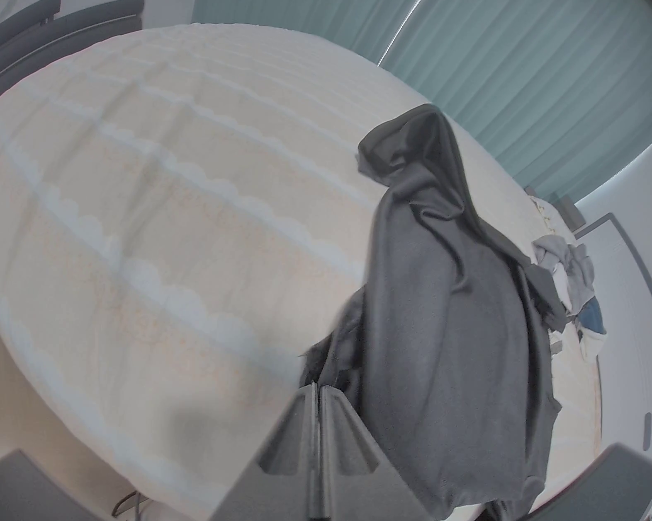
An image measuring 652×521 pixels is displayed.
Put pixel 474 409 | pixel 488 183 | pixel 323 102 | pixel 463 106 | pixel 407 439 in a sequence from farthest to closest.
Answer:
1. pixel 463 106
2. pixel 488 183
3. pixel 323 102
4. pixel 474 409
5. pixel 407 439

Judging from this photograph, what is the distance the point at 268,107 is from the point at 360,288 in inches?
8.70

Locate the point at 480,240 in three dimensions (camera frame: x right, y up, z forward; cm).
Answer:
(20.3, 3.0, 24.9)

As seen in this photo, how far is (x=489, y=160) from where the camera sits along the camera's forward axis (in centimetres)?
75.0

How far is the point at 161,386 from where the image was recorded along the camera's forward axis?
6.8 centimetres

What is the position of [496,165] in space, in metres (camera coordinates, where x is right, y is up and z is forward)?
(0.786, 0.453, 0.806)

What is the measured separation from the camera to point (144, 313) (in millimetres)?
80

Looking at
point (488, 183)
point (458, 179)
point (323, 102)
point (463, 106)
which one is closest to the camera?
point (458, 179)

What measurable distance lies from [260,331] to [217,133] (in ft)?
0.557

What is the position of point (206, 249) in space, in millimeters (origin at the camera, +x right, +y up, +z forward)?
(-65, 7, 109)

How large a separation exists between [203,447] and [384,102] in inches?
23.10

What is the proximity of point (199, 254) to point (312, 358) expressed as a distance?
0.082m

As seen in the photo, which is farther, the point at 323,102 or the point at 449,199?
the point at 323,102

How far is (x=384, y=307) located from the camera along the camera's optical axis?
130 millimetres

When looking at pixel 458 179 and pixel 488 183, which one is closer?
pixel 458 179

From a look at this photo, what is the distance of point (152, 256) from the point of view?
94mm

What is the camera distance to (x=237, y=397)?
80mm

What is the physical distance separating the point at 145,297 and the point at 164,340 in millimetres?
24

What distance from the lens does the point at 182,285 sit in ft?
0.309

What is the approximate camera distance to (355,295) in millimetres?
132

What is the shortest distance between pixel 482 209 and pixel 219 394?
45.1 cm

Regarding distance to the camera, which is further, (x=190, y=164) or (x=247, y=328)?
(x=190, y=164)

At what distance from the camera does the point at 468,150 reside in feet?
1.904
